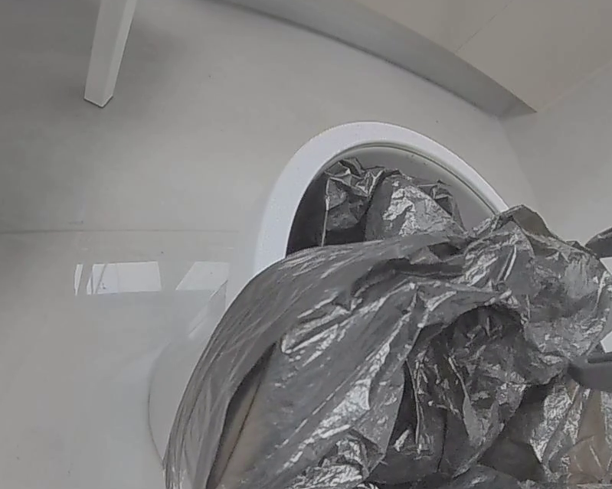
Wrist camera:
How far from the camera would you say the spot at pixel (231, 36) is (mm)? 637 millimeters
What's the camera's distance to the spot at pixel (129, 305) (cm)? 33.6 centimeters
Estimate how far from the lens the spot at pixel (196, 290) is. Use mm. 387 millimeters
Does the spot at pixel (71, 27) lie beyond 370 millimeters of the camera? Yep
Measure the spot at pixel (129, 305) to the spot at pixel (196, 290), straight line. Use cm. 7.3 centimeters
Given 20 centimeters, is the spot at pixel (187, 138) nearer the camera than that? Nope
